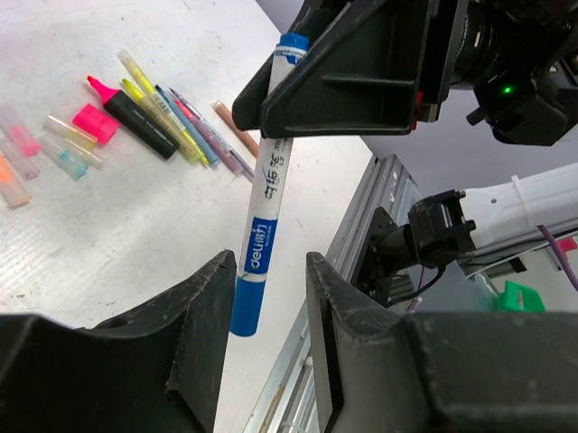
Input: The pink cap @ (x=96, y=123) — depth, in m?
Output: 0.303 meters
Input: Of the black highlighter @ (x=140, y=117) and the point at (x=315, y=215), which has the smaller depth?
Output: the black highlighter @ (x=140, y=117)
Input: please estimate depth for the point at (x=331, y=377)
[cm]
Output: 6.8 centimeters
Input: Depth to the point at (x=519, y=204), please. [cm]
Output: 41.5 centimeters
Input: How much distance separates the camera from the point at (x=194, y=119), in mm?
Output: 393 millimeters
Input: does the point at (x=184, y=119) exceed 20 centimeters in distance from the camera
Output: yes
